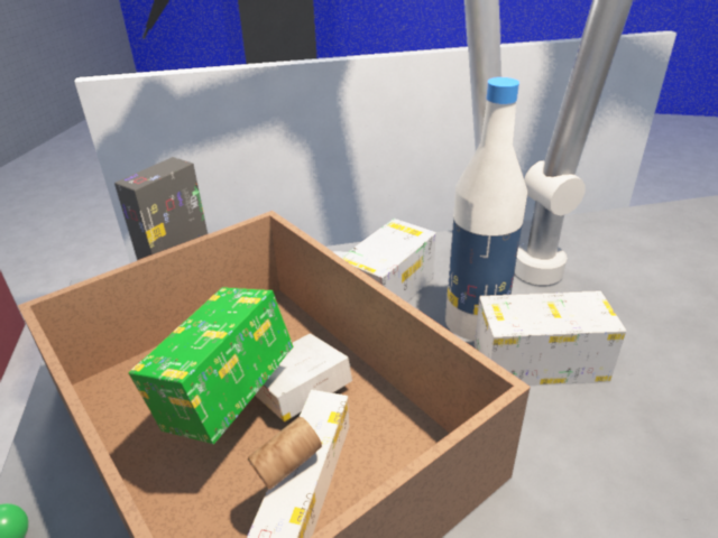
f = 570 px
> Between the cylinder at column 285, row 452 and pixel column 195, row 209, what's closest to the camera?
the cylinder at column 285, row 452
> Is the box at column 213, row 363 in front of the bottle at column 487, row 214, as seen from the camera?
yes
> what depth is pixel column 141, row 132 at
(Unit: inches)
42.6 inches
